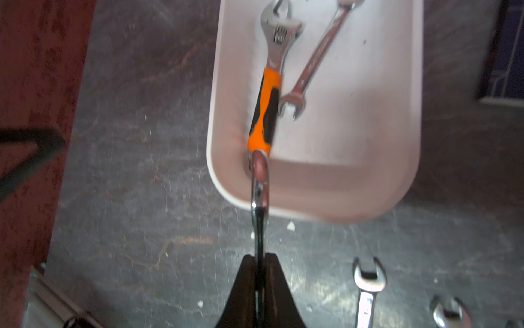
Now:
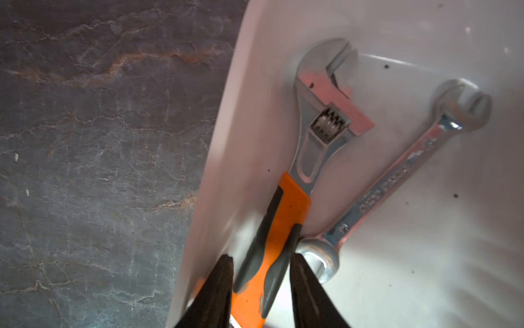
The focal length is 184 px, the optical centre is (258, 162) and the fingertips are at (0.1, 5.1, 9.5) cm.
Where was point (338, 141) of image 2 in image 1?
[287, 41]
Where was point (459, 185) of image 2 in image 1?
[365, 35]
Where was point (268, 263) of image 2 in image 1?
[263, 112]
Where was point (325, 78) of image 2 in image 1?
[273, 15]
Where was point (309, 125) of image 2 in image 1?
[272, 41]
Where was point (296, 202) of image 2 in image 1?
[271, 77]
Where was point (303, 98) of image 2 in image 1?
[267, 28]
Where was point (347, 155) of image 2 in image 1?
[297, 49]
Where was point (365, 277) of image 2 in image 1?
[324, 108]
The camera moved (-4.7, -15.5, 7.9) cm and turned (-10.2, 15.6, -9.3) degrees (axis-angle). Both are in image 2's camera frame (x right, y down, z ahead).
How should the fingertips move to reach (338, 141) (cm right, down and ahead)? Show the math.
In image 1: (287, 41)
Lens distortion: small, but non-square pixels can throw off triangulation
Estimated depth ≈ 11.8 cm
Right of the camera = (x - centre x) × depth / focal length = (338 - 258) × 11.8 / 184 = 5.1 cm
Down from the camera = (y - centre y) × depth / focal length = (141 - 162) × 11.8 / 184 = -1.3 cm
Offset = (right, down, depth) - fingertips = (5.1, -1.3, 11.8) - (0.1, 5.1, 9.5) = (5.0, -6.4, 2.3) cm
Between the fingers? no
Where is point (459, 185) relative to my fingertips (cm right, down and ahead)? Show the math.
In image 1: (365, 35)
Lens distortion: small, but non-square pixels can throw off triangulation
Estimated depth ≈ 11.2 cm
Right of the camera = (x - centre x) × depth / focal length = (459 - 258) × 11.2 / 184 = 12.2 cm
Down from the camera = (y - centre y) × depth / focal length = (185 - 162) × 11.2 / 184 = 1.4 cm
Offset = (right, down, depth) - fingertips = (12.2, 1.4, 11.2) - (0.1, 5.1, 9.5) = (12.1, -3.7, 1.7) cm
Between the fingers? no
